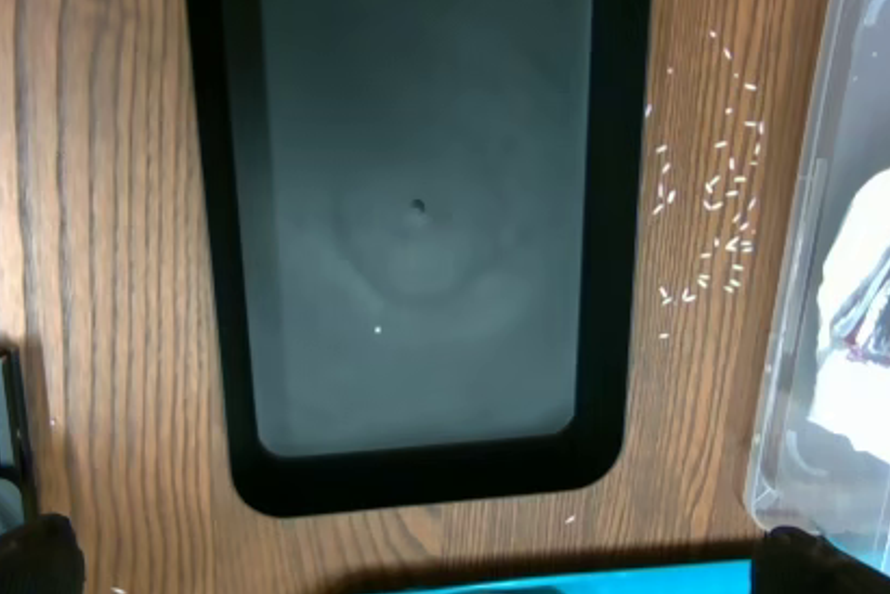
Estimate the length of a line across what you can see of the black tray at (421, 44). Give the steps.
True size: about 20.6 cm
Edges: (208, 214), (635, 214)
Size in the image = 635 - 208 = 427 px
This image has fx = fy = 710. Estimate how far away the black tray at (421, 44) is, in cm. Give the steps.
Depth = focal length * true size / size in the image = 710 * 20.6 / 427 = 34.3 cm
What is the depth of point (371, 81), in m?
0.316
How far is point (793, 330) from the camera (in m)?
0.379
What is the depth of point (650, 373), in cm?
38.0
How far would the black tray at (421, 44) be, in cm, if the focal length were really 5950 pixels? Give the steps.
Depth = focal length * true size / size in the image = 5950 * 20.6 / 427 = 287.0 cm
